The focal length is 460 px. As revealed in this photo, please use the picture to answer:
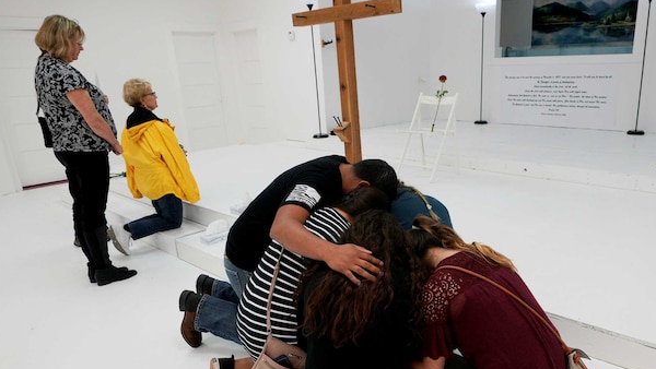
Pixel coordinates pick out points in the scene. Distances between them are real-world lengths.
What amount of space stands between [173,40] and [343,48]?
4442 mm

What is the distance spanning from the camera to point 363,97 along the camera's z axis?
6.25 m

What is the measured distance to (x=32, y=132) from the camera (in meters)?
5.53

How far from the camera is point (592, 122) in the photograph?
5.35 metres

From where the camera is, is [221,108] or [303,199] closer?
[303,199]

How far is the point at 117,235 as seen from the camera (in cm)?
336

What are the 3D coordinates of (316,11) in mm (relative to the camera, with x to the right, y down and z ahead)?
(-60, -1053, 2816)

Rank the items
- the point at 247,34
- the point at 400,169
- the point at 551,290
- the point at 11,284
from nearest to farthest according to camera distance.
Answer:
the point at 551,290, the point at 11,284, the point at 400,169, the point at 247,34

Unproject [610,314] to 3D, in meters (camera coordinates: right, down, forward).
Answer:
(1.14, 0.53, 1.71)

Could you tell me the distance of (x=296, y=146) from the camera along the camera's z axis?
5.96 meters

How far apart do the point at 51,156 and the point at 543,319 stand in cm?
588

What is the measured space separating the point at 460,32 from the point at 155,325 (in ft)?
18.7

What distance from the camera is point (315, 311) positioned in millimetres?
1225

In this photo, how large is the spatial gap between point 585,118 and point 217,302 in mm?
5167

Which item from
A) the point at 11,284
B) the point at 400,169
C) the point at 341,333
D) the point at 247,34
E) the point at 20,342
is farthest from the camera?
the point at 247,34

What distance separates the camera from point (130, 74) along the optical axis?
610cm

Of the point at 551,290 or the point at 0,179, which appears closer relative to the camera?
the point at 551,290

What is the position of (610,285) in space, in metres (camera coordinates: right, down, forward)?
(1.28, 0.46, 1.94)

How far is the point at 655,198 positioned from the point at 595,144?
153cm

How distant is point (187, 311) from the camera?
211 centimetres

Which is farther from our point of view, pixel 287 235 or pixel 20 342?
pixel 20 342

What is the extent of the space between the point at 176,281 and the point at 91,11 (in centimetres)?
427

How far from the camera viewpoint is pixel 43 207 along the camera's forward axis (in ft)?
15.4
